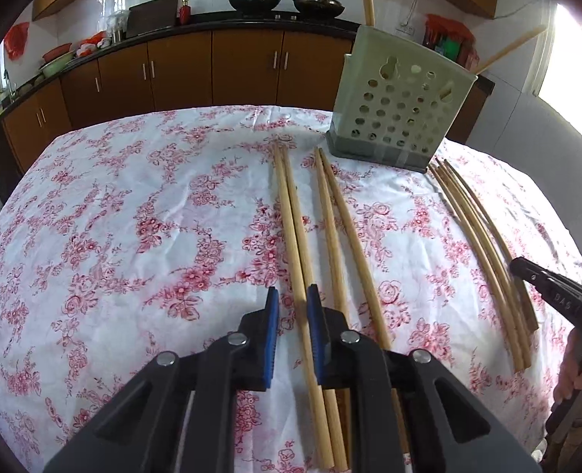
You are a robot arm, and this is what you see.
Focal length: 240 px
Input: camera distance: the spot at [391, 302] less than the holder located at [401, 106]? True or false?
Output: True.
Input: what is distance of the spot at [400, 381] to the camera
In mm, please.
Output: About 62 mm.
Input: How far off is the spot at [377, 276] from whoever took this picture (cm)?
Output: About 15 cm.
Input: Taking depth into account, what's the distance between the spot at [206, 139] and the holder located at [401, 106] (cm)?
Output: About 21 cm.
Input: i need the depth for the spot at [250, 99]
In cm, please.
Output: About 119 cm.
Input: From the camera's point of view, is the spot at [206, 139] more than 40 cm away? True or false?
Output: False.
